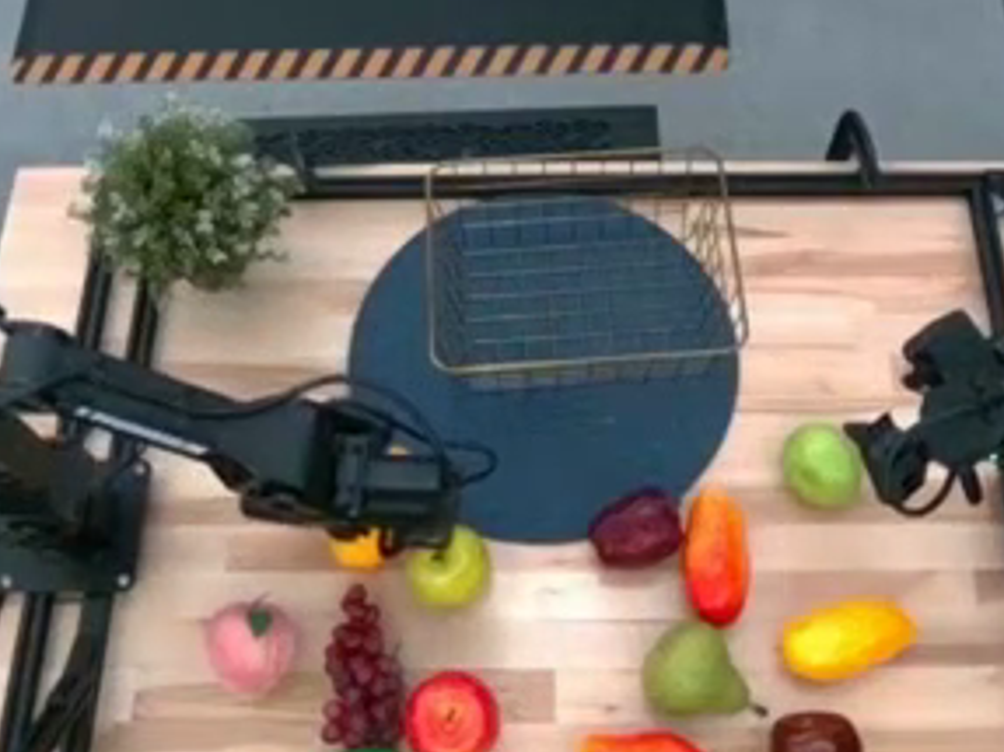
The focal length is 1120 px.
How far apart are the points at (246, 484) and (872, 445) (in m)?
0.45
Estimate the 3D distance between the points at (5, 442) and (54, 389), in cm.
16.4
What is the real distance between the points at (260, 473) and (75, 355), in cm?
14.1
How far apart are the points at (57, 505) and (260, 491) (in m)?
0.22
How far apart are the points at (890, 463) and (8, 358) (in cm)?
59.9
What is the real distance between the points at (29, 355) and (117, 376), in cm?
5.3
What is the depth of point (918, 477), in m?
0.83
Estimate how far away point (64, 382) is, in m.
0.68
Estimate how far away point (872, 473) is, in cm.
82.9
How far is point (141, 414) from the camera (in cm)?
70.7
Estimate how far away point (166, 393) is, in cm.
72.3
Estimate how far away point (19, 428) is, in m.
0.82
